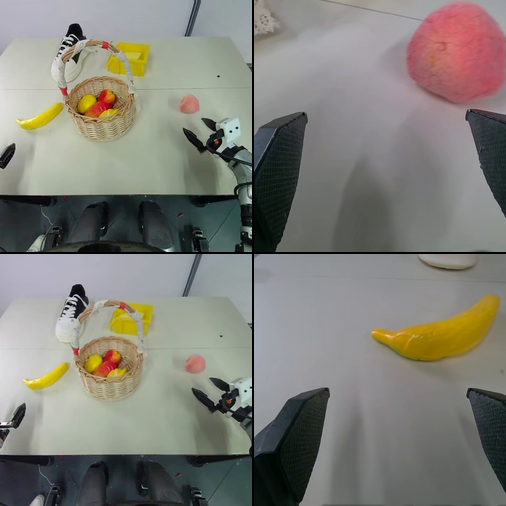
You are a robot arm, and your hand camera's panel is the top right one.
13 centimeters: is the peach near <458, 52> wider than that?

no

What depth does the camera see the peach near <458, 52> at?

about 13.8 centimeters

